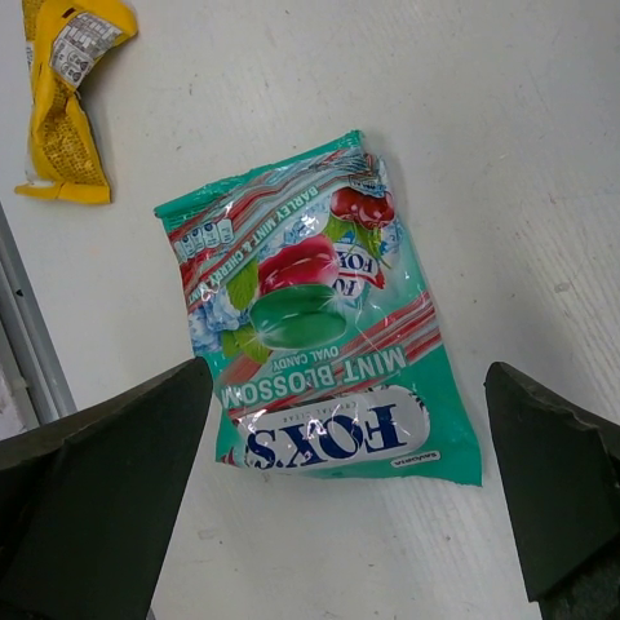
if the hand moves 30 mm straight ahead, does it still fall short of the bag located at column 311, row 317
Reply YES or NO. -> YES.
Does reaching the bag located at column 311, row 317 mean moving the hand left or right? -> Left.
